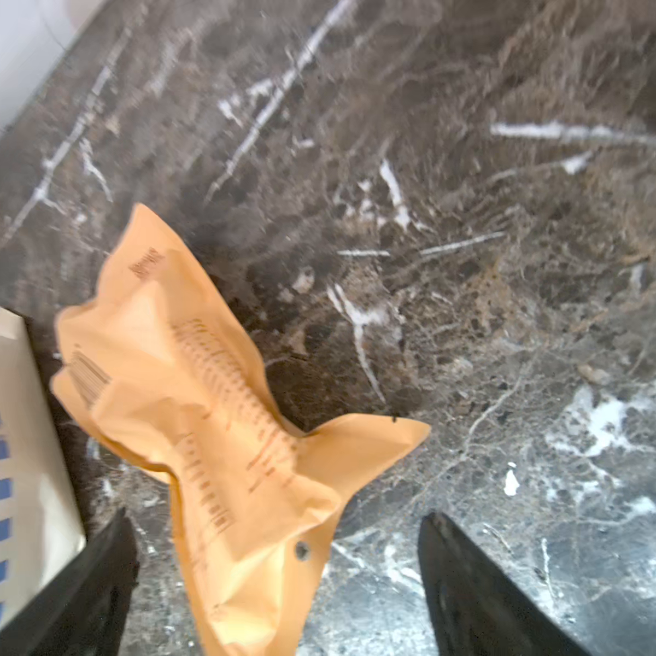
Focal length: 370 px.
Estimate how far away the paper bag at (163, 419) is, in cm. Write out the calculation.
Actual size ≈ 20.8 cm
Edges: (58, 337), (329, 549)
Apparent size = √((329 − 58)² + (549 − 337)²) = 344 px
Distance from the camera = focal length × actual size / apparent size = 370 × 20.8 / 344 = 22.4 cm
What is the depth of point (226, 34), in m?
0.268
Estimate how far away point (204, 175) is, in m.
0.270
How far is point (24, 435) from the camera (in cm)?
27.2
